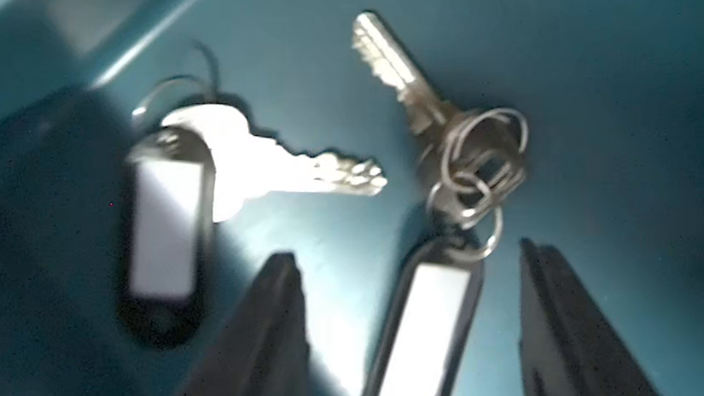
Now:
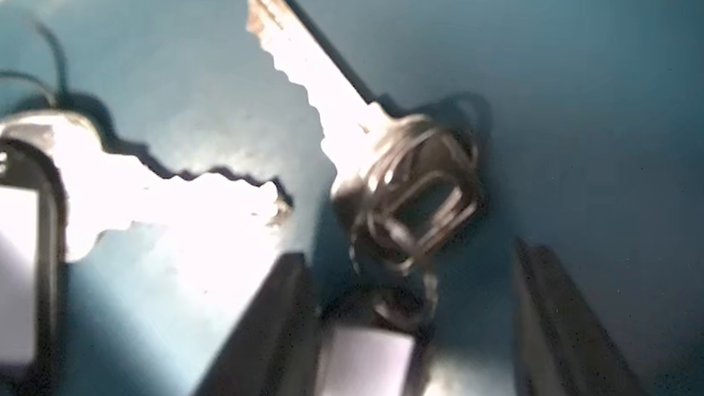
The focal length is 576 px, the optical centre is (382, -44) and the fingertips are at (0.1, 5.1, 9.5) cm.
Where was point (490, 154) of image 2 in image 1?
[530, 137]
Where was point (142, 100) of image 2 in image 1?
[274, 98]
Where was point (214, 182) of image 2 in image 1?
[328, 159]
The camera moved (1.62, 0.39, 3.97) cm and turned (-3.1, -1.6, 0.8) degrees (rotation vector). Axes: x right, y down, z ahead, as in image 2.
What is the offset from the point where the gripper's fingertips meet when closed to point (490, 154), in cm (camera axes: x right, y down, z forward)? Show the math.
Match in image 1: (530, 137)
Lens distortion: small, but non-square pixels can throw off triangulation
Depth by eye ~ 10.8 cm
Right of the camera ~ 2.0 cm
Down from the camera ~ 3.4 cm
Offset = (right, down, depth) - fingertips = (2.0, 3.4, 10.8) - (0.1, 5.1, 9.5) = (1.9, -1.7, 1.3) cm
If I closed now, would that point be between the fingertips? no
